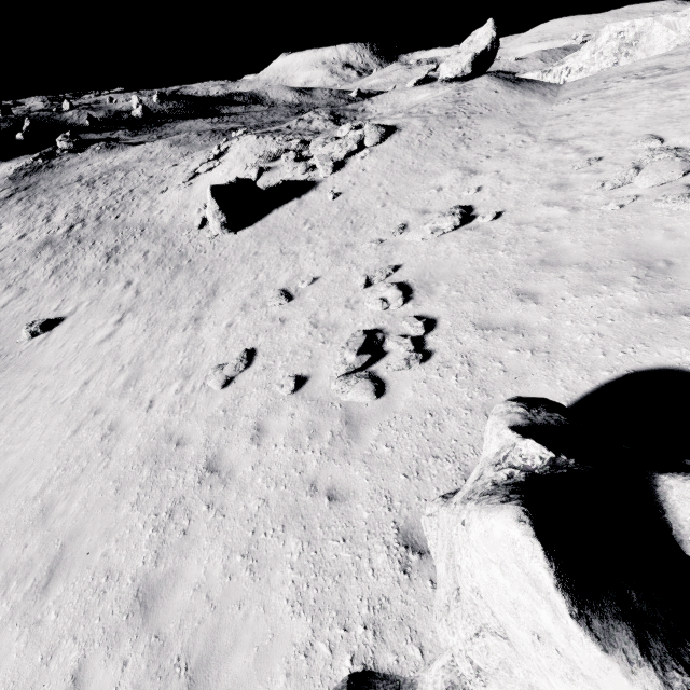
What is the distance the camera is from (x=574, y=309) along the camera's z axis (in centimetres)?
616

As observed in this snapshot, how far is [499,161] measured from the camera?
1312 centimetres

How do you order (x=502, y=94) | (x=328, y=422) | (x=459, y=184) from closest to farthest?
(x=328, y=422), (x=459, y=184), (x=502, y=94)

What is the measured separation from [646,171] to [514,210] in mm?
2844

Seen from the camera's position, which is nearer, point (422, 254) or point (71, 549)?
point (71, 549)

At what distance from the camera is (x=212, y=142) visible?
133 ft

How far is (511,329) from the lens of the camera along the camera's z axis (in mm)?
6426

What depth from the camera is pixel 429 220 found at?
10.9m

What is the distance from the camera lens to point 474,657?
2986mm

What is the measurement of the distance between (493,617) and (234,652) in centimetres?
352

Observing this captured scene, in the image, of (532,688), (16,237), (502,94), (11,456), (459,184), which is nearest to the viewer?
(532,688)

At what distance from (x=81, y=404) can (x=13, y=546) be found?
4.43 m

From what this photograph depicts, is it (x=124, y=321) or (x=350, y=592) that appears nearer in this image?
(x=350, y=592)

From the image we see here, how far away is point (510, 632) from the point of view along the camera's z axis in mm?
2371

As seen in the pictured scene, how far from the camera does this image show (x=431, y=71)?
29297mm

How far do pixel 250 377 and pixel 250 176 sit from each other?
1628cm

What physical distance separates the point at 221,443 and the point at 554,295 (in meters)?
7.25

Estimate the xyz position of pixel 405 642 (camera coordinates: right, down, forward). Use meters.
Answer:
(0.65, 3.18, 3.69)

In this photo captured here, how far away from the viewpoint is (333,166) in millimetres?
18391

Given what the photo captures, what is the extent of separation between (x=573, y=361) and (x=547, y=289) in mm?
1993

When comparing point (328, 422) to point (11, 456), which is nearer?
point (328, 422)

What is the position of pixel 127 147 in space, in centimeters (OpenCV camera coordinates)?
(-2918, -2658, 4634)

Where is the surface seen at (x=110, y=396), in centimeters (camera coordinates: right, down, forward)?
(-710, 155, 1045)
